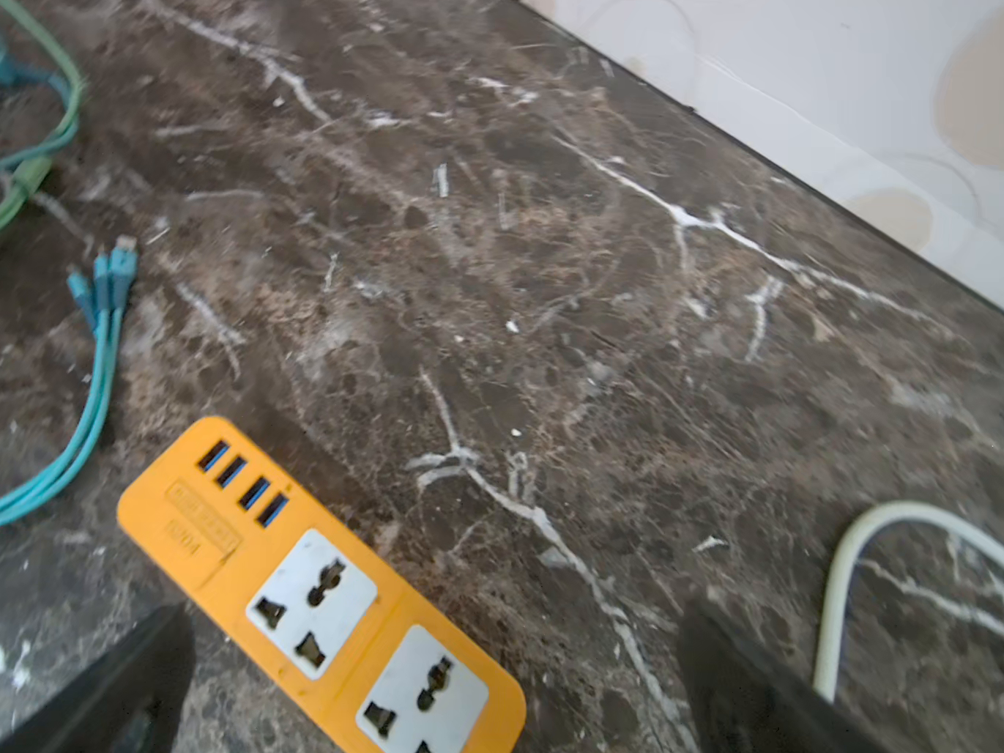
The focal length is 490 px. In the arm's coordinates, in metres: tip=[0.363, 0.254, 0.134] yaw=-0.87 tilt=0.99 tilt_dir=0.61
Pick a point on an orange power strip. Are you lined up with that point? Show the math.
Orange power strip: pixel (414, 702)
Where the gripper would land if lowered straight down: (397, 635)
Error right in the image ≈ 0.007 m
Error up in the image ≈ -0.019 m
Image right, in the arm's axes = (cos(yaw), sin(yaw)) = (cos(-0.87), sin(-0.87)) = (0.645, -0.764)
Image up, in the arm's axes = (-sin(yaw), cos(yaw)) = (0.764, 0.645)
Move = error right * image right + error up * image up = 0.007 * (0.645, -0.764) + (-0.019) * (0.764, 0.645) = (-0.010, -0.018) m
Target = tip + move = (0.363, 0.254) + (-0.010, -0.018) = (0.353, 0.236) m
Distance to move = sqrt((-0.010)^2 + (-0.018)^2) = 0.021 m
Lined up (within 0.02 m)? 0.021 >= 0.02, so no
